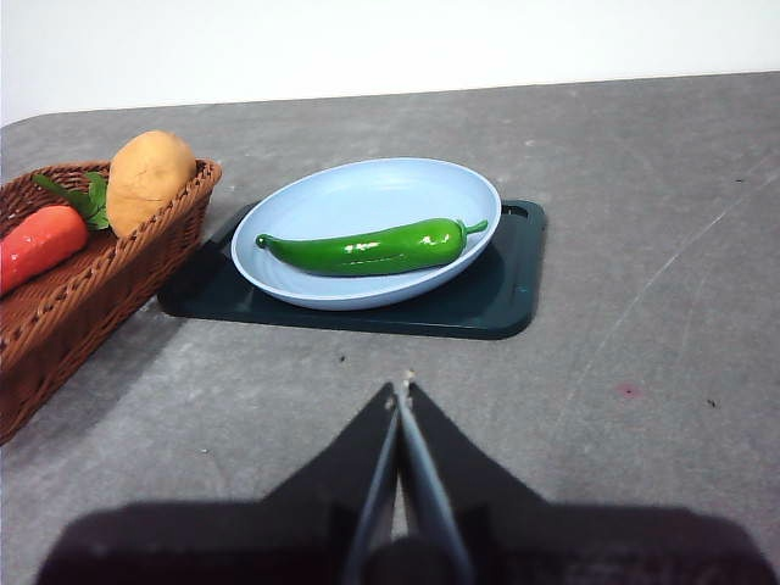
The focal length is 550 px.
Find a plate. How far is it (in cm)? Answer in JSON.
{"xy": [367, 195], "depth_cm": 47.3}
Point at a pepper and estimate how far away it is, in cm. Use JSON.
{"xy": [432, 243], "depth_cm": 36.3}
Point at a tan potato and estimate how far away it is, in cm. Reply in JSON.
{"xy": [152, 165], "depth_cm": 40.0}
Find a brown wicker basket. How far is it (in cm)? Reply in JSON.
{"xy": [63, 311], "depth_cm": 29.9}
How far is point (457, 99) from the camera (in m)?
0.695
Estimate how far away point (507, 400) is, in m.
0.285
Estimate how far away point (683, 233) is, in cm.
38.5
